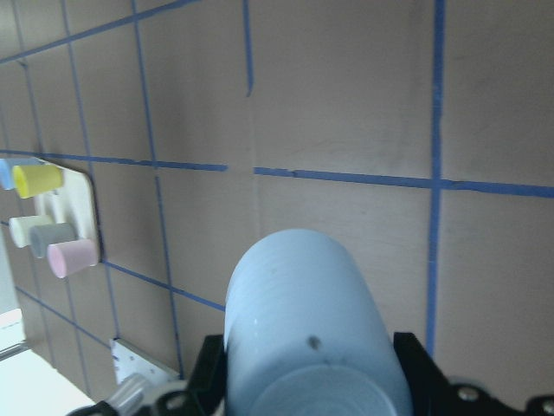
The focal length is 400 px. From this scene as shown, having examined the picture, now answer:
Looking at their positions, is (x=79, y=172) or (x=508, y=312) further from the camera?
(x=79, y=172)

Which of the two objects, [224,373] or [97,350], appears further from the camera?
[97,350]

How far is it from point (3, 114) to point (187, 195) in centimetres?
80.3

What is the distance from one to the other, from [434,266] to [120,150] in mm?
607

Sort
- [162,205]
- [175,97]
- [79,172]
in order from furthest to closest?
[79,172] > [162,205] > [175,97]

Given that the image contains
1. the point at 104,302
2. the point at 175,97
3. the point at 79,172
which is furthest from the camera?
the point at 104,302

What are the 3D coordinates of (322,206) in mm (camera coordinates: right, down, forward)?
(55, -2, 506)

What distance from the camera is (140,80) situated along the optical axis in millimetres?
686

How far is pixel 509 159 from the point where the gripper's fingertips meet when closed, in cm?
30.2

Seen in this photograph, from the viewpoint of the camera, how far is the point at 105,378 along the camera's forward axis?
1.071m

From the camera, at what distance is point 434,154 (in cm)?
40.6

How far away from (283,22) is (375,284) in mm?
333

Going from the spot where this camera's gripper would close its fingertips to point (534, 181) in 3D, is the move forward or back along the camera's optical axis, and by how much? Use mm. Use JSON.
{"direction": "forward", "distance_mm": 196}

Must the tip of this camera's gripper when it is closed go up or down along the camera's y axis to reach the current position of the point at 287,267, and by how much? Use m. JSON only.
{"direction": "up", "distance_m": 0.035}

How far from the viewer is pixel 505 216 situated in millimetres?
377

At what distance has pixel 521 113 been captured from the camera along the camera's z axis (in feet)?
1.152

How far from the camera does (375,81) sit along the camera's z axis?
42.8cm

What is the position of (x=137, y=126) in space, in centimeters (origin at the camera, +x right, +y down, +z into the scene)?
(-25.3, -14.7, 72.1)

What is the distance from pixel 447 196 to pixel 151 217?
541 millimetres

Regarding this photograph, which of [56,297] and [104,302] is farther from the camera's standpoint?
[56,297]

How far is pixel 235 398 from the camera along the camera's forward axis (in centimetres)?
11.4

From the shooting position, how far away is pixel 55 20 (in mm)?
824

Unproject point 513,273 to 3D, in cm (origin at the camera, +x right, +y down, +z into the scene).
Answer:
(22.4, 6.2, 38.3)

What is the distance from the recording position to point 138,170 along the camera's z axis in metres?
0.750

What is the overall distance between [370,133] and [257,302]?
1.121 ft

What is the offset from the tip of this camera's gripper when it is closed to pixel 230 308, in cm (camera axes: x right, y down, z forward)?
(-3.1, -1.7, 0.0)

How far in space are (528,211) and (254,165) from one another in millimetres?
333
